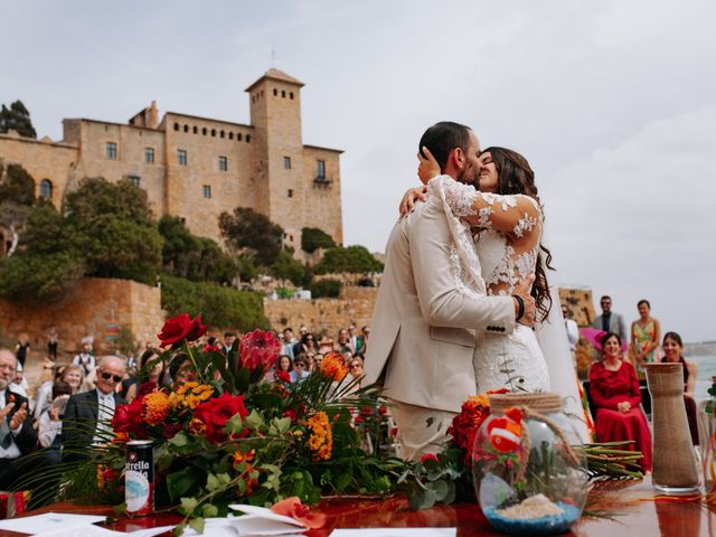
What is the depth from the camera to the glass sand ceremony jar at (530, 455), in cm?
122.3
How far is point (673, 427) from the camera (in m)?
1.571
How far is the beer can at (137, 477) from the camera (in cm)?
148.2
